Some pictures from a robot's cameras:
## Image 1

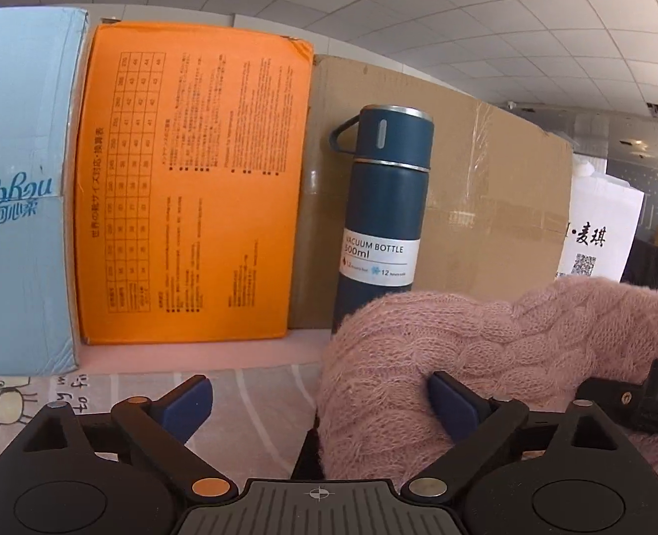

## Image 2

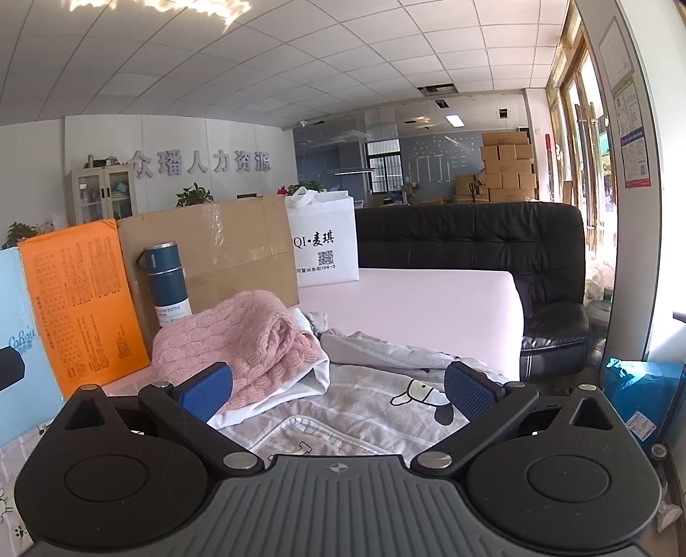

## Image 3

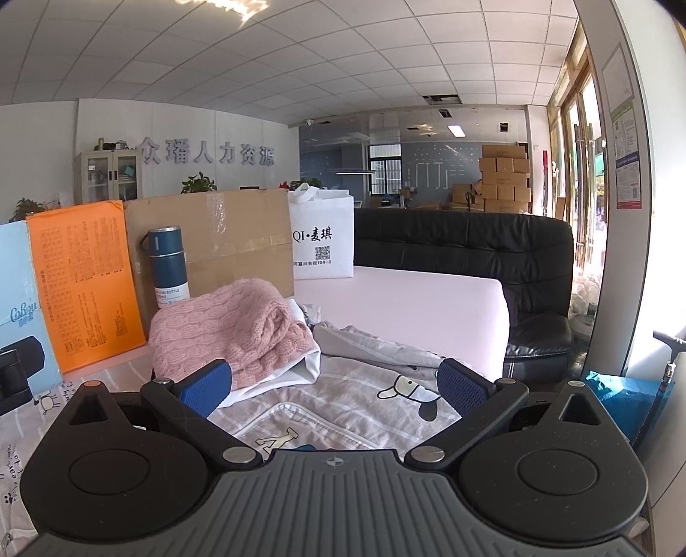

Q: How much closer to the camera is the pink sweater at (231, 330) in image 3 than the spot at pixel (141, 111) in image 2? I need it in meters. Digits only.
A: 2.923
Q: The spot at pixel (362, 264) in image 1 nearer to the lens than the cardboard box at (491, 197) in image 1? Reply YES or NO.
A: YES
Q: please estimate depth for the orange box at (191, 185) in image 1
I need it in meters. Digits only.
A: 0.285
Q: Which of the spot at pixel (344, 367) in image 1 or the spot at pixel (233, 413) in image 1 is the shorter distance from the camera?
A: spot at pixel (344, 367) in image 1
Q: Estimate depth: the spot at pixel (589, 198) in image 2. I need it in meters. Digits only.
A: 2.553
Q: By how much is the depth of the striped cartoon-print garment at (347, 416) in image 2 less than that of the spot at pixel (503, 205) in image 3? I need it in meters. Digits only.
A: 3.124
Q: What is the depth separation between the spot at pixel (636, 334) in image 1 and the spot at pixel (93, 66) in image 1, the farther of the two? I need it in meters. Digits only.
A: 0.096
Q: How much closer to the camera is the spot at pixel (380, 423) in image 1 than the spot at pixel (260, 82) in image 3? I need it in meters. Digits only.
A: 3.386
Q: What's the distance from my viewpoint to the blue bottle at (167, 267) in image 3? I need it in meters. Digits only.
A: 0.505
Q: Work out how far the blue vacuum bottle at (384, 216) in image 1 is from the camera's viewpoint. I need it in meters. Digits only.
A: 0.285
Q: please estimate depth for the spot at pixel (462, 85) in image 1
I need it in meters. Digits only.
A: 4.781
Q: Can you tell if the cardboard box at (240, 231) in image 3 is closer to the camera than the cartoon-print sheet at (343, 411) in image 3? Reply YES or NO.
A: NO
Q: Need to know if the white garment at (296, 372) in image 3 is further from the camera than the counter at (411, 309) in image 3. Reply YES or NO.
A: NO
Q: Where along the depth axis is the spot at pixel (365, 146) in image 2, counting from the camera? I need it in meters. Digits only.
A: 5.995
